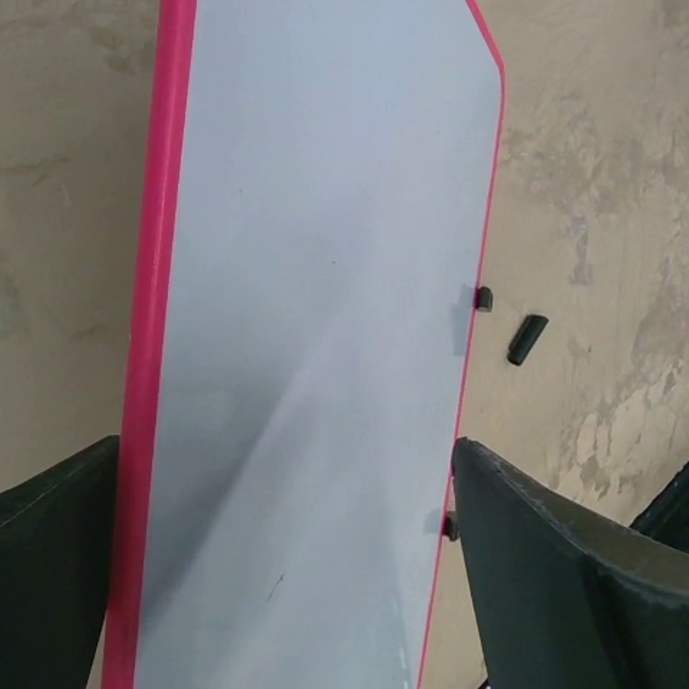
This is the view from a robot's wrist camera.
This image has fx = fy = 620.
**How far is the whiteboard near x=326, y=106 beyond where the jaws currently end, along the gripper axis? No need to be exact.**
0.09 m

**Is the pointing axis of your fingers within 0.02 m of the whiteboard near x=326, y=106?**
no

